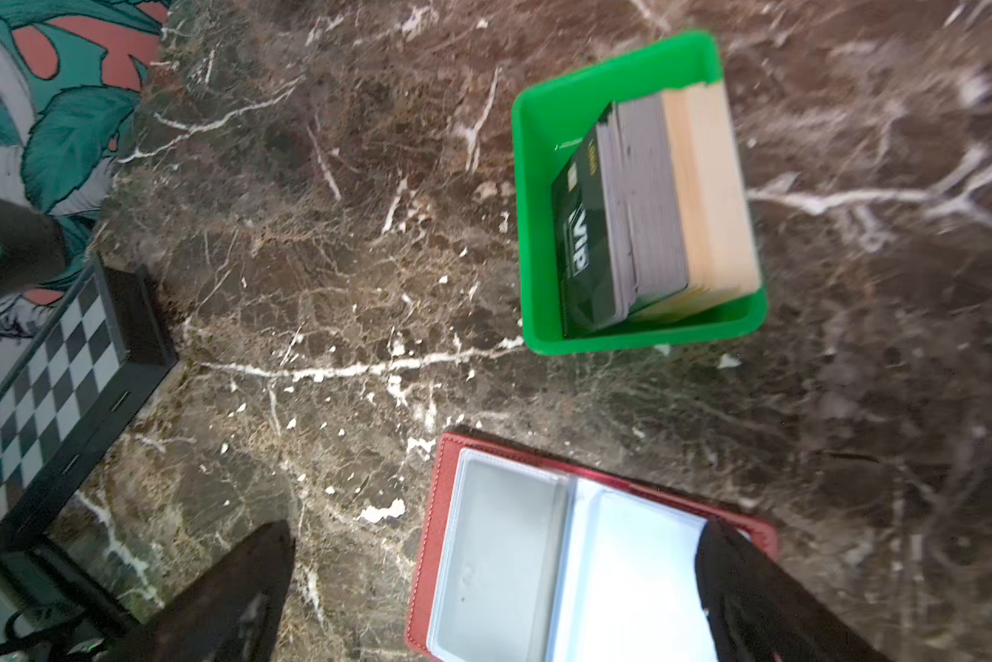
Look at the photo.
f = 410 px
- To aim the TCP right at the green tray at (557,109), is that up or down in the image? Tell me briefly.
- Nudge it up.
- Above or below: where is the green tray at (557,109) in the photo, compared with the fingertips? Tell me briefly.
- In the photo, the green tray at (557,109) is above the fingertips.
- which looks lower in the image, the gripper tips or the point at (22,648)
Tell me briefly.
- The point at (22,648) is lower in the image.
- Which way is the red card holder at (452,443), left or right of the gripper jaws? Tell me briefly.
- Hmm, left.
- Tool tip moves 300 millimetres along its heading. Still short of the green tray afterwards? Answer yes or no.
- No
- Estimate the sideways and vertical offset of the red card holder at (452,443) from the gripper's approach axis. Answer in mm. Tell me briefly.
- Move the gripper 19 millimetres left and 75 millimetres down.
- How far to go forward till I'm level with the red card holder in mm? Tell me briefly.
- Approximately 110 millimetres.
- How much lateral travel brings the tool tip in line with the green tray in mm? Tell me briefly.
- It comes to 38 millimetres right.
